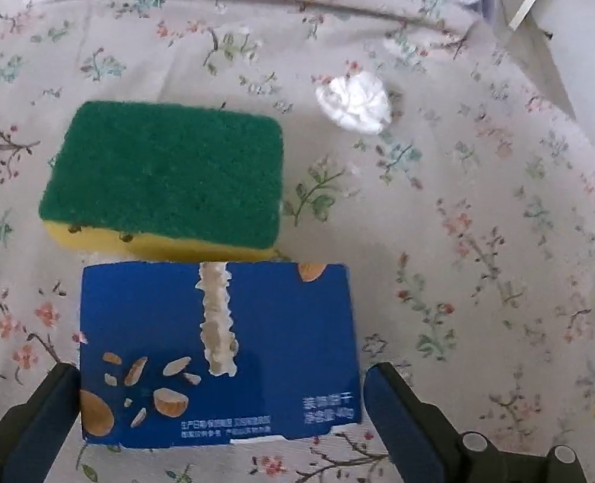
- What's the camera depth reading for point (351, 452) (inches)? Format: JSON
- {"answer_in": 5.2}
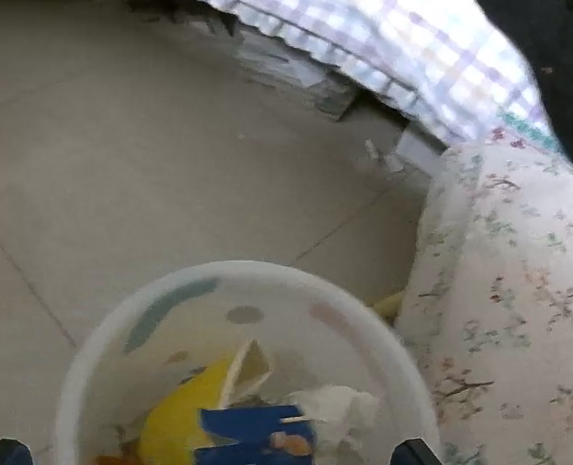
- What's the camera depth reading for point (173, 190) (inches)? Format: JSON
- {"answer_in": 26.8}
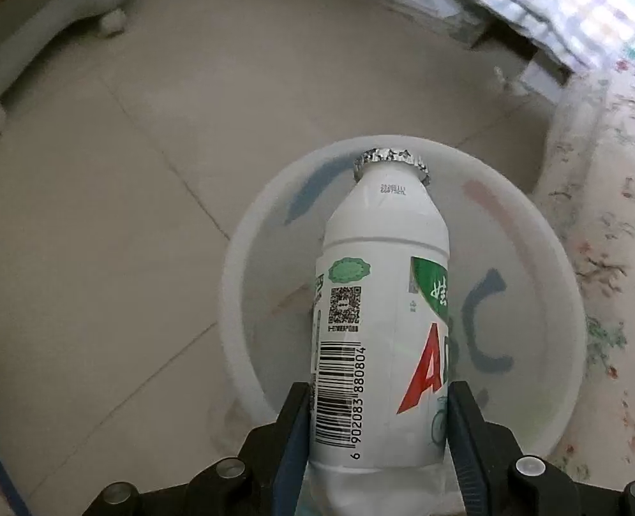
- What's the camera depth reading for point (75, 244) (inches)? Format: JSON
- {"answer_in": 19.1}
